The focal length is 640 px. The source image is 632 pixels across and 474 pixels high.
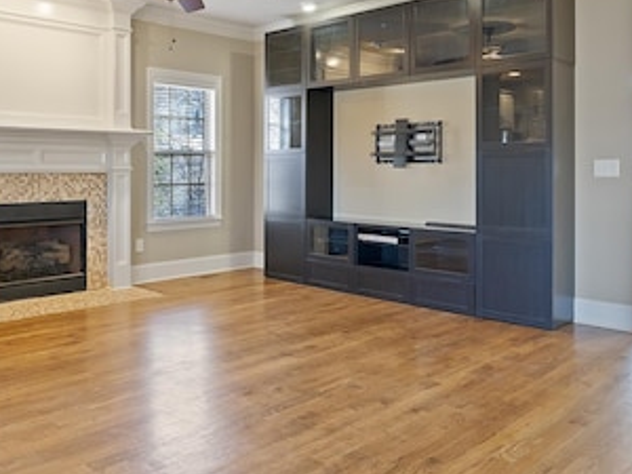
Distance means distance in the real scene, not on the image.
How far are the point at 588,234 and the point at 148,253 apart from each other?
437 cm

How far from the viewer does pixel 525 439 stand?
314cm

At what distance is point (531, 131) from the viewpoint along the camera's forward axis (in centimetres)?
519

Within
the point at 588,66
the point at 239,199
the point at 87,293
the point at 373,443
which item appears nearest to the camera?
the point at 373,443

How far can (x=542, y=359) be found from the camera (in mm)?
4405

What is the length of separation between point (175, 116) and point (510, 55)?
3.75 meters

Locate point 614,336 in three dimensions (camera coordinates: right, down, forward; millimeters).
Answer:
(2205, 712, 5040)

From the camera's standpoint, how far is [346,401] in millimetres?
3577

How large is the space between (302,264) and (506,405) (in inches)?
143

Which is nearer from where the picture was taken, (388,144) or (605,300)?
(605,300)

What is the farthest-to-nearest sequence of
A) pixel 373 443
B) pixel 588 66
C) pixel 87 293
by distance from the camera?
pixel 87 293 → pixel 588 66 → pixel 373 443

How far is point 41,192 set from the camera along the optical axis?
19.7ft

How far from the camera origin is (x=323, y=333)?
16.3 ft

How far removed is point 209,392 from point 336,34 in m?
4.17

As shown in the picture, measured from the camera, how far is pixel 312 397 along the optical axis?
11.9 ft

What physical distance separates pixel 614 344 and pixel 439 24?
297 cm

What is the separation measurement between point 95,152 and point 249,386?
357cm

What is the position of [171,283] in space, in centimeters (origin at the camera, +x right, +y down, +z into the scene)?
(-157, 48, 692)

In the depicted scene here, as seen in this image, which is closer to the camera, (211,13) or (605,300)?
(605,300)

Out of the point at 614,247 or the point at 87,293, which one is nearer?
the point at 614,247

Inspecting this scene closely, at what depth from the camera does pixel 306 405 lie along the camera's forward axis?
11.5ft

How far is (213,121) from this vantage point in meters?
7.49

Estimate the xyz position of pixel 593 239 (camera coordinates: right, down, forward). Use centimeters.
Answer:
(220, -1, 531)
